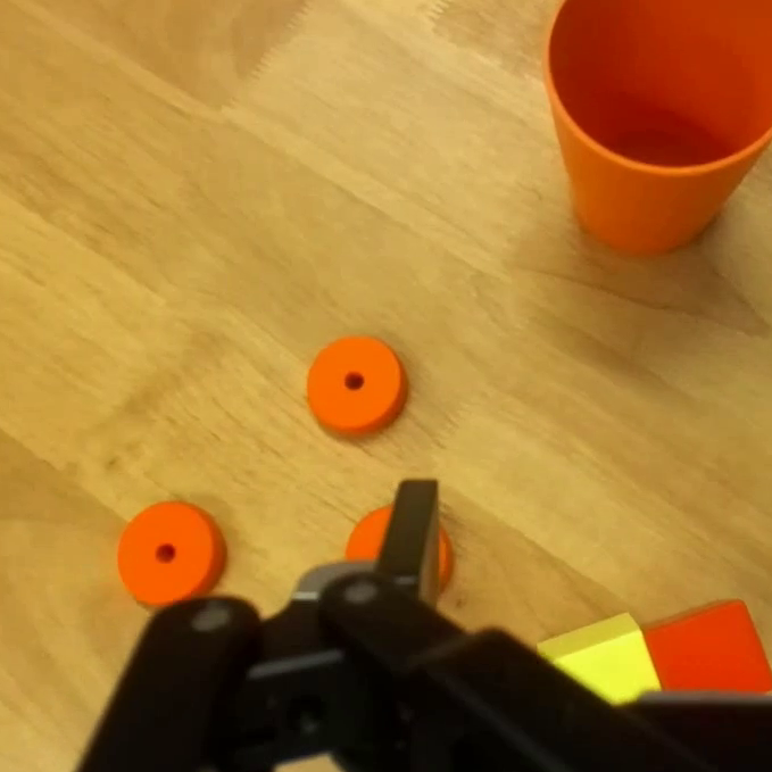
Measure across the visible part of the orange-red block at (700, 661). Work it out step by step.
Actual size: about 3.4 cm
Edge pixels: (657, 676), (760, 641)
Size in the image = sqrt((760 - 657)^2 + (676 - 641)^2) = 109 px
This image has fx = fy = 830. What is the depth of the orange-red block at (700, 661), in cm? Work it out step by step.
Depth = focal length * actual size / size in the image = 830 * 3.4 / 109 = 25.9 cm
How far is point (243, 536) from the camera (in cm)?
30.6
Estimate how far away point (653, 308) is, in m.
0.315
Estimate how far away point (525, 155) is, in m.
0.332
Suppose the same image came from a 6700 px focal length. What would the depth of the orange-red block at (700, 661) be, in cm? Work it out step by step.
Depth = focal length * actual size / size in the image = 6700 * 3.4 / 109 = 209.0 cm
